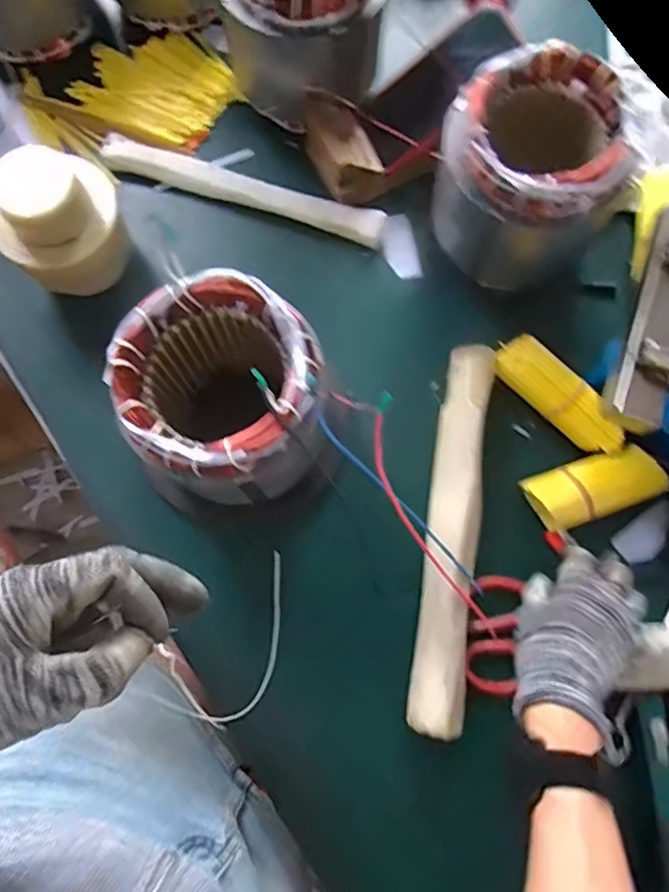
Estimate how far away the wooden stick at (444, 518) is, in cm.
56.2
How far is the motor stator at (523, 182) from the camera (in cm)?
56.0
